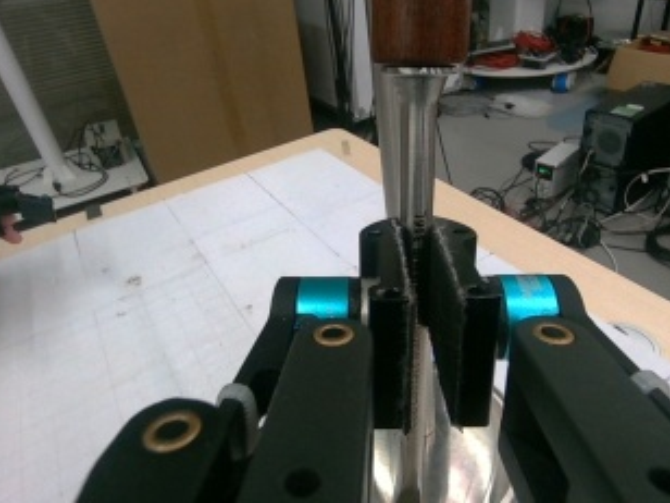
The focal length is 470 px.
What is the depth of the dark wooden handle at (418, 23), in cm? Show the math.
Physical span ~ 1.9 cm
Edges: (370, 23), (468, 23)
Span in the image = 468 - 370 = 98 px
Depth = focal length * physical span / span in the image = 470 * 1.9 / 98 = 9.1 cm
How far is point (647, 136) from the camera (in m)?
1.576
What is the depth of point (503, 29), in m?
2.975
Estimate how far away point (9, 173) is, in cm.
223.2
